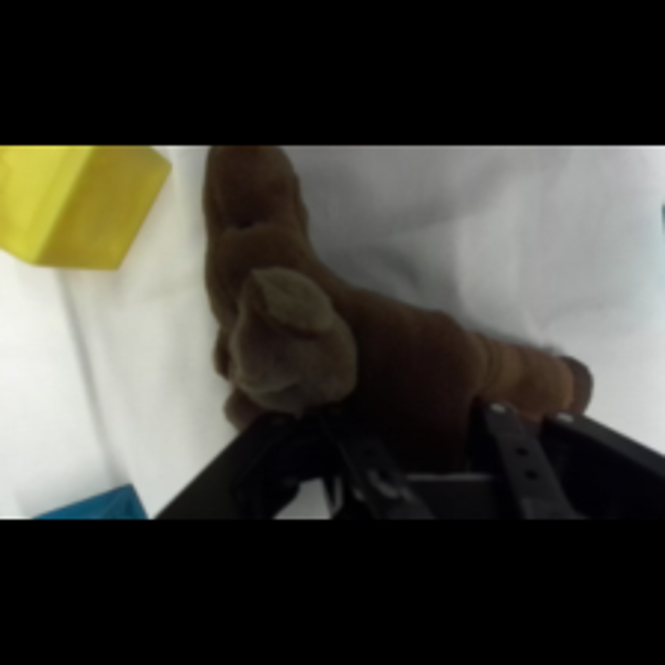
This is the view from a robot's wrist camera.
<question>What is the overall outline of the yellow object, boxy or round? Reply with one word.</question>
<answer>Boxy</answer>
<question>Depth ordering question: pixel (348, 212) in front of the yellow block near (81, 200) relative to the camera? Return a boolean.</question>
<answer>False</answer>
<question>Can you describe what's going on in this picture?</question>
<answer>A brown plush toy lies on a white cloth, with a black gripper reaching in from the bottom edge. A yellow block sits in the upper left, and part of a blue object shows at the lower left. The image is rather blurry.</answer>
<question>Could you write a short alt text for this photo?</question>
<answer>A black gripper at a brown stuffed toy on a white cloth, with colored objects nearby.</answer>
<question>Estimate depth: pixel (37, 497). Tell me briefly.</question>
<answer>Maybe 7.1 inches.</answer>
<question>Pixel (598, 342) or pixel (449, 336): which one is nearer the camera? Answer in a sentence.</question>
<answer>Pretty sure it's pixel (449, 336).</answer>
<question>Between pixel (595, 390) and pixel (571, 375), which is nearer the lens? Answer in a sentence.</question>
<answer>Pixel (571, 375) is nearer the lens.</answer>
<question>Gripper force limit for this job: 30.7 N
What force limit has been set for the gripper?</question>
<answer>30.7 N</answer>
